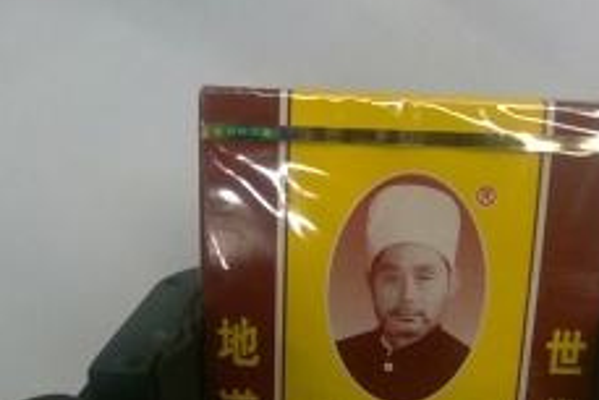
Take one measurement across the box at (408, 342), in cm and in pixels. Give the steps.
Physical size ≈ 5.5 cm
Opposite edges: (208, 335), (595, 350)
Size in pixels = √((595 − 208)² + (350 − 335)²) = 387 px
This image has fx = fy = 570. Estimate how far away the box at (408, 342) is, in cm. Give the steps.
Distance from the camera = focal length × physical size ÷ size in pixels = 570 × 5.5 ÷ 387 = 8.1 cm
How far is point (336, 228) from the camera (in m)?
0.078
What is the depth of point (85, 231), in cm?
16.9
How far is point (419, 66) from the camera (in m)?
0.177
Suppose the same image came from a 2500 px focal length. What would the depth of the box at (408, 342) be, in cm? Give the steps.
Distance from the camera = focal length × physical size ÷ size in pixels = 2500 × 5.5 ÷ 387 = 35.5 cm
